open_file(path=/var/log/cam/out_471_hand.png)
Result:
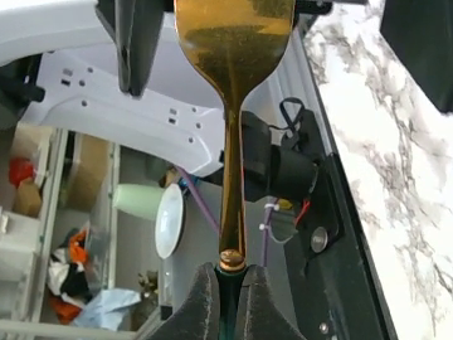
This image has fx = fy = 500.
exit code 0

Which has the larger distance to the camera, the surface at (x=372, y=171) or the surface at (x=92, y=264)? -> the surface at (x=92, y=264)
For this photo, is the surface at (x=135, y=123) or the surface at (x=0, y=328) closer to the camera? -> the surface at (x=135, y=123)
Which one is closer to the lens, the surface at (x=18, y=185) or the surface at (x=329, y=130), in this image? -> the surface at (x=329, y=130)
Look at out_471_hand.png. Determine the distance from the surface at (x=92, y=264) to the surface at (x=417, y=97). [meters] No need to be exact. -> 1.98 metres
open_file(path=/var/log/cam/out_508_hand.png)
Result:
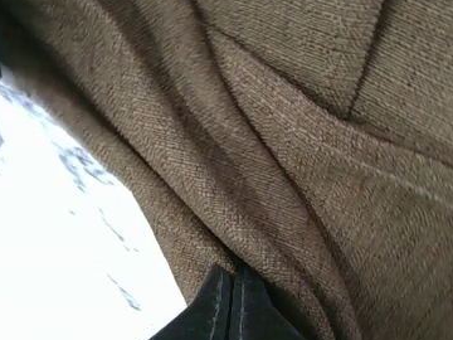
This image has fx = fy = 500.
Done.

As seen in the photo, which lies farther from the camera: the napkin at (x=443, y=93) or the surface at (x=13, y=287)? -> the surface at (x=13, y=287)
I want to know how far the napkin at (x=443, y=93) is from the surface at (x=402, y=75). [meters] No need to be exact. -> 0.01 metres
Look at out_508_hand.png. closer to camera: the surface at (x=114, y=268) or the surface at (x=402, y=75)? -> the surface at (x=402, y=75)
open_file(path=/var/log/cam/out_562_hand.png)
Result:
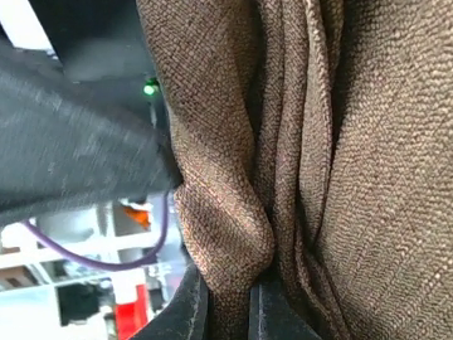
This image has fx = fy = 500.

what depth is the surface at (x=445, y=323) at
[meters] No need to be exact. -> 0.08 metres
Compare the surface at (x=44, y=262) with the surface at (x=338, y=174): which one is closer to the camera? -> the surface at (x=338, y=174)
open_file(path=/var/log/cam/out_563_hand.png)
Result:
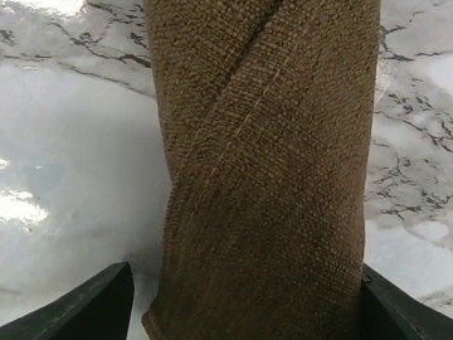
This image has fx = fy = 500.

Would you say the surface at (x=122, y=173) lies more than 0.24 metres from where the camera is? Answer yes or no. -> no
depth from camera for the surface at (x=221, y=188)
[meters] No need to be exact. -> 0.10 metres
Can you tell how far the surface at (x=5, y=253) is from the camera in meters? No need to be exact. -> 0.15 metres
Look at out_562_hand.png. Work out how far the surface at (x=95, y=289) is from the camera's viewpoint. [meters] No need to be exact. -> 2.46 metres
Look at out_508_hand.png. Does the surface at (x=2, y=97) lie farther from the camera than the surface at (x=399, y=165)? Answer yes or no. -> yes
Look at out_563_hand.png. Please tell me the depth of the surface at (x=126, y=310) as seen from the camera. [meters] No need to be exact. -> 0.14 metres
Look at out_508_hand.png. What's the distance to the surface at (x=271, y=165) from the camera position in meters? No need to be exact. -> 0.13 metres
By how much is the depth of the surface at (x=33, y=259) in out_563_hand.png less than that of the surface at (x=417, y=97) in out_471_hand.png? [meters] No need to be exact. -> 0.34 metres
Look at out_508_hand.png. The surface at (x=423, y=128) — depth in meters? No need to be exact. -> 0.11 metres
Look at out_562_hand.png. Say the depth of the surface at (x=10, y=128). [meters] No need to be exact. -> 0.10 metres
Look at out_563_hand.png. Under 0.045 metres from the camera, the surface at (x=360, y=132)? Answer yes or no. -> no
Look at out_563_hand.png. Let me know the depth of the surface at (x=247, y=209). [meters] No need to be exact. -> 0.10 metres
